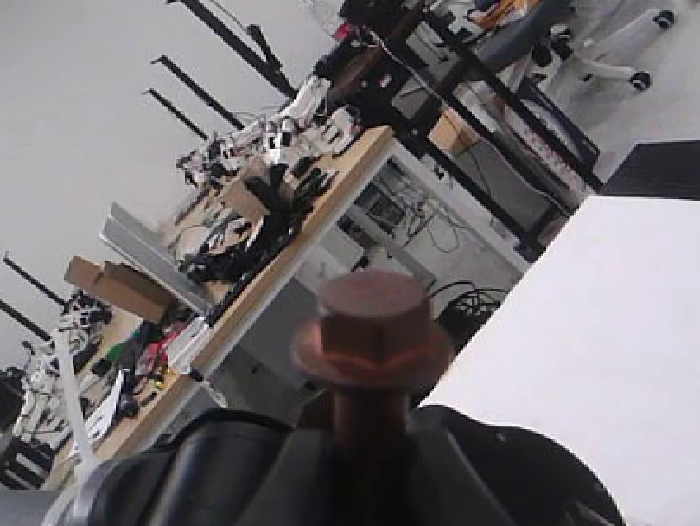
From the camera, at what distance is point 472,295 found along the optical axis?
242.3cm

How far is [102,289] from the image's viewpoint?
229.8cm

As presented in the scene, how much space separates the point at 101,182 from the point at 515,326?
4481 millimetres

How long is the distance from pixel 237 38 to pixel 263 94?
9.514ft

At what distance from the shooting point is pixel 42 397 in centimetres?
255.0

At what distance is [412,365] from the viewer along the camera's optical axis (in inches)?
3.86

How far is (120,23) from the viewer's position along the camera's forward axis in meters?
4.860

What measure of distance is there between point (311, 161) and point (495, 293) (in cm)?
78.4

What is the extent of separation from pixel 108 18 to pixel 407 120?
10.633 ft

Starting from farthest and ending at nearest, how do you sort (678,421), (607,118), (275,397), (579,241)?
(275,397), (607,118), (579,241), (678,421)

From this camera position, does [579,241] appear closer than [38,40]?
Yes

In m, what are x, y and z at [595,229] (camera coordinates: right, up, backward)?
(0.238, 0.033, -0.817)

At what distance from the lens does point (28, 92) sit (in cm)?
482.6

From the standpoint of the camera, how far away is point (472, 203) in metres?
2.264

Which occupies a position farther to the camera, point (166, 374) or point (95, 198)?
point (95, 198)

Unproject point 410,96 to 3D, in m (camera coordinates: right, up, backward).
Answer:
(0.165, 0.456, -2.308)

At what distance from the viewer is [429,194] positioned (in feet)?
6.829

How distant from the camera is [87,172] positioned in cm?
494.4

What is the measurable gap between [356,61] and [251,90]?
9.548 ft

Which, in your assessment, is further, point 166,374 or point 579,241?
point 166,374

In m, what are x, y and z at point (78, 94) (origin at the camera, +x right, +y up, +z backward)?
(-1.543, 0.959, -4.875)

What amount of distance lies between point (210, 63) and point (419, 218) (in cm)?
197.0

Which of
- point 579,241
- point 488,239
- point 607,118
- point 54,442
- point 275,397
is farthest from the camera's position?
point 275,397
